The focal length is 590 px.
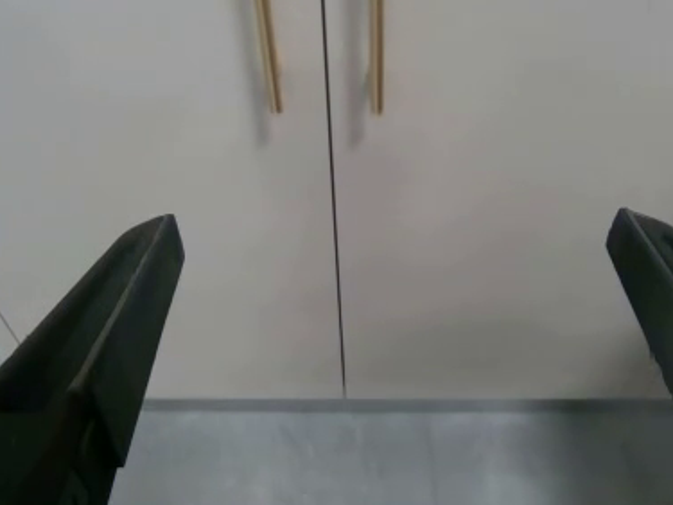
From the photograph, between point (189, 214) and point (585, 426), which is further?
point (585, 426)

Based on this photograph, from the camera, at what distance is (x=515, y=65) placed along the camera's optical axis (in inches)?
17.90

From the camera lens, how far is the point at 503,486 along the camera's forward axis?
79.0 cm

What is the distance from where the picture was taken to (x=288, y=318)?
0.661 metres

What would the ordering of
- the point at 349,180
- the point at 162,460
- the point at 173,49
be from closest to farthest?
the point at 173,49, the point at 349,180, the point at 162,460

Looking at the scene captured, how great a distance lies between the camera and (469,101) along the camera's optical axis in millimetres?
476

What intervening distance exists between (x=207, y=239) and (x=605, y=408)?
2.117 feet

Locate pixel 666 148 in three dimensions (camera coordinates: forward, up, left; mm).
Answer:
(504, 91, -289)

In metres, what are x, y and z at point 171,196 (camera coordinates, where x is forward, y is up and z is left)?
(0.549, 0.052, 0.153)

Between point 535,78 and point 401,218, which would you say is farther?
point 401,218

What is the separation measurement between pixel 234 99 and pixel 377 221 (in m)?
0.177

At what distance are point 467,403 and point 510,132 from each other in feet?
1.595

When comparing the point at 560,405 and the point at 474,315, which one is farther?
the point at 560,405

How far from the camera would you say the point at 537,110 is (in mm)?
481

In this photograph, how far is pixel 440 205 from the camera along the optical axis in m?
0.551

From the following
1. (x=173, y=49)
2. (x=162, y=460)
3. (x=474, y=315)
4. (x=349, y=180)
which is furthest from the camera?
(x=162, y=460)

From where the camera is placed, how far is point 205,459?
2.720 ft

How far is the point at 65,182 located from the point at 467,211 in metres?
0.371

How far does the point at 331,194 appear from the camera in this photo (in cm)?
54.3

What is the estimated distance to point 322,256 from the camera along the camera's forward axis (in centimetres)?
59.5

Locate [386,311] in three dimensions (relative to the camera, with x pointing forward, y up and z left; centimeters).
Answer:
(65.3, -6.5, -5.5)

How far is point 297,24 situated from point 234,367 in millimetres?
434

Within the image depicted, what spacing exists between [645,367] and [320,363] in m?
0.405
